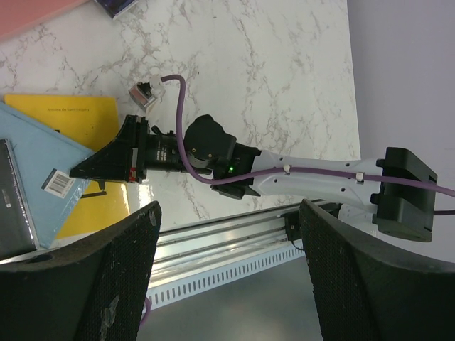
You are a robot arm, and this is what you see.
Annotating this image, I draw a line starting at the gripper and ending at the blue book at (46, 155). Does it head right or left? left
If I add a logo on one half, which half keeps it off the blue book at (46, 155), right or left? right
